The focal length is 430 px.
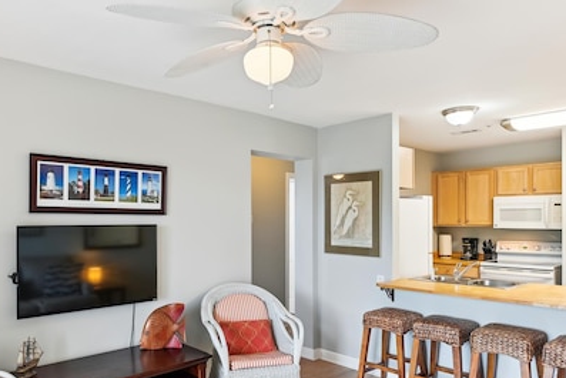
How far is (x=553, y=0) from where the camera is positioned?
223 cm

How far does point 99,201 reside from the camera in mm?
2927

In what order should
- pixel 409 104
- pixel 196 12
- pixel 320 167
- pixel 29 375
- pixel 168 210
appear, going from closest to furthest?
pixel 196 12, pixel 29 375, pixel 168 210, pixel 409 104, pixel 320 167

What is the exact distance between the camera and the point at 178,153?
11.4ft

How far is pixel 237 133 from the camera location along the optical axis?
397 cm

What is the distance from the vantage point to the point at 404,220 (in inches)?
173

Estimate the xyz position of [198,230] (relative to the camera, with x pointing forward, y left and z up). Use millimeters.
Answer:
(3567, 722, -354)

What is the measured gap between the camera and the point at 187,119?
3561 mm

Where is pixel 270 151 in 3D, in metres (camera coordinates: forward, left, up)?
(4.28, 0.15, 0.35)

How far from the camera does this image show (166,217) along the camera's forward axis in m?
3.34

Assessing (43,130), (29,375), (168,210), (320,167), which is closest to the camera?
(29,375)

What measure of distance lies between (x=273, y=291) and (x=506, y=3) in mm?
4149

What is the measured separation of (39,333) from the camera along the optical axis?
2550 millimetres

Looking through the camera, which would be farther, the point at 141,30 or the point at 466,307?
the point at 466,307

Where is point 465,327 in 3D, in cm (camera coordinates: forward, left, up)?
(341, -138, -107)

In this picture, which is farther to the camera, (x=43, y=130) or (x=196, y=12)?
(x=43, y=130)

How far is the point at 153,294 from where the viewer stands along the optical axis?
310cm

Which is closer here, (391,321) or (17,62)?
(17,62)

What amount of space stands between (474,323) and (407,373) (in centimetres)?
80

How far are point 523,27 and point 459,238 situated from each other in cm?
460

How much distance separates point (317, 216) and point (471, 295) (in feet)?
5.77

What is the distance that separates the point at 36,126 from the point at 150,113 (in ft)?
2.85

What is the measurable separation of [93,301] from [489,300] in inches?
113
